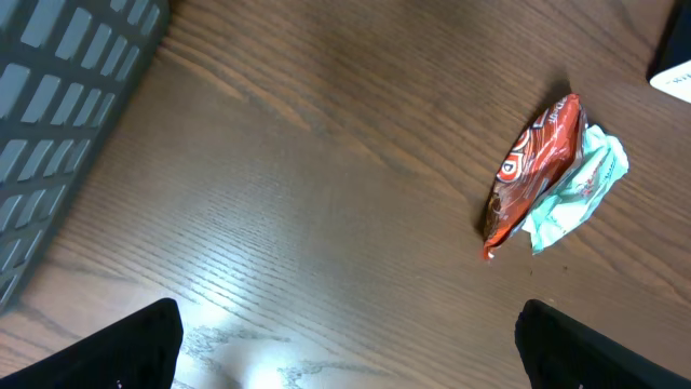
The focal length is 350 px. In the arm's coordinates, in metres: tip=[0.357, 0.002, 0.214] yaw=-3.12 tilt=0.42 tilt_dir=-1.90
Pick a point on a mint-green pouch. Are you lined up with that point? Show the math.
Mint-green pouch: pixel (565, 206)
Going straight down, the gripper lands at: (309, 216)
Offset right in the image ≈ 0.217 m
Offset up in the image ≈ 0.012 m
Image right, in the arm's axes = (cos(yaw), sin(yaw)) = (cos(-3.12), sin(-3.12)) = (-1.000, -0.022)
Image up, in the arm's axes = (-sin(yaw), cos(yaw)) = (0.022, -1.000)
Move = offset right · image right + offset up · image up = 0.217 · (-1.000, -0.022) + 0.012 · (0.022, -1.000) = (-0.217, -0.017) m
Target = tip + move = (0.357, 0.002) + (-0.217, -0.017) = (0.140, -0.015) m
Distance to move = √((-0.217)² + (-0.017)²) = 0.218 m
Lined up (within 0.02 m)? 0.218 ≥ 0.02, so no
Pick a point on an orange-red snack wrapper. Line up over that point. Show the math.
Orange-red snack wrapper: pixel (545, 155)
Going straight down, the gripper lands at: (309, 216)
Offset right in the image ≈ 0.207 m
Offset up in the image ≈ 0.058 m
Image right, in the arm's axes = (cos(yaw), sin(yaw)) = (cos(-3.12), sin(-3.12)) = (-1.000, -0.022)
Image up, in the arm's axes = (-sin(yaw), cos(yaw)) = (0.022, -1.000)
Move = offset right · image right + offset up · image up = 0.207 · (-1.000, -0.022) + 0.058 · (0.022, -1.000) = (-0.206, -0.063) m
Target = tip + move = (0.357, 0.002) + (-0.206, -0.063) = (0.151, -0.061) m
Distance to move = √((-0.206)² + (-0.063)²) = 0.215 m
Lined up already (within 0.02 m)? 0.215 ≥ 0.02, so no
